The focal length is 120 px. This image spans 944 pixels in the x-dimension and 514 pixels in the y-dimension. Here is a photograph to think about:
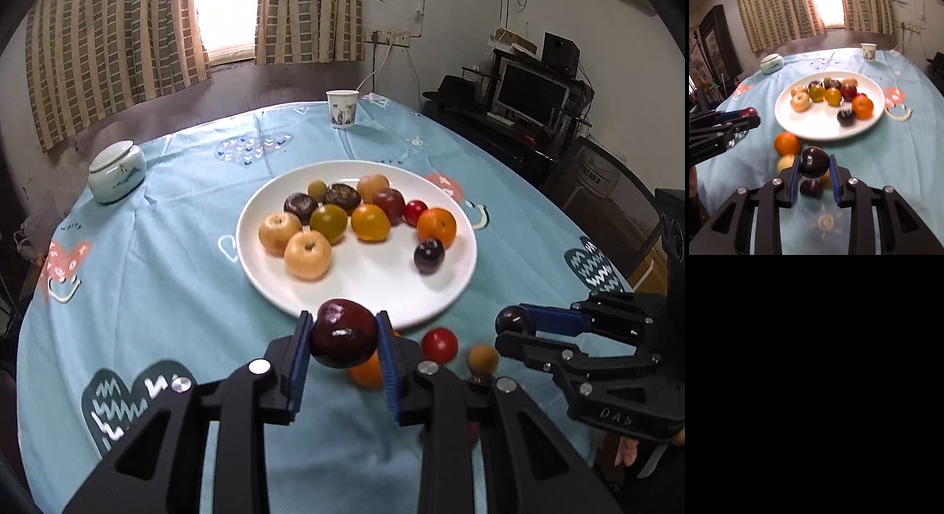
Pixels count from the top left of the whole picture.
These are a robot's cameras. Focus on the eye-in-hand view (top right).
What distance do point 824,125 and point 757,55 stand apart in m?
1.528

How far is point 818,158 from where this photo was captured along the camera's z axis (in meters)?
0.111

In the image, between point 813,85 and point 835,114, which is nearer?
point 835,114

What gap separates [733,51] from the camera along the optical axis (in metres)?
1.138

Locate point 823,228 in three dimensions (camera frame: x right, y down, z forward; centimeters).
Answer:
(1.0, 13.7, 12.1)

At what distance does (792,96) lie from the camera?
301 millimetres

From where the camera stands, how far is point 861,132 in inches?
8.59

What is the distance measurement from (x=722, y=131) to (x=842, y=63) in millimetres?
517

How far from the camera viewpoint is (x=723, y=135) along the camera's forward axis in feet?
0.285

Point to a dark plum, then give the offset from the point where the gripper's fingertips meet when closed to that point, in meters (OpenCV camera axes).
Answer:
(811,188), offset (-0.007, 0.047, 0.024)

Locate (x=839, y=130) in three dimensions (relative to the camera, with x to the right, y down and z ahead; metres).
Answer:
(0.042, 0.005, 0.226)

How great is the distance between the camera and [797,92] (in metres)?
0.291

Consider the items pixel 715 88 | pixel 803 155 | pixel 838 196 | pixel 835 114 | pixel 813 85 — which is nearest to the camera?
pixel 838 196

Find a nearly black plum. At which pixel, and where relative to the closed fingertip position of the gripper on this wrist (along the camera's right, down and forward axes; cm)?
[814, 163], offset (-0.2, -0.4, -2.0)

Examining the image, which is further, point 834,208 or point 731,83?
point 731,83

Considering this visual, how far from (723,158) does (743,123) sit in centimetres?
20.0

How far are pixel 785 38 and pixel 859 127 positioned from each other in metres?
1.185

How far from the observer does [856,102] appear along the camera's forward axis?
0.217m

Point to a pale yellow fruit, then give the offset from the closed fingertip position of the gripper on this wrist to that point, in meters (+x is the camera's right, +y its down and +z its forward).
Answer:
(785, 162), offset (-0.046, 0.015, 0.042)

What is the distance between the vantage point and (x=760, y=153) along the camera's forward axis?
22.9cm
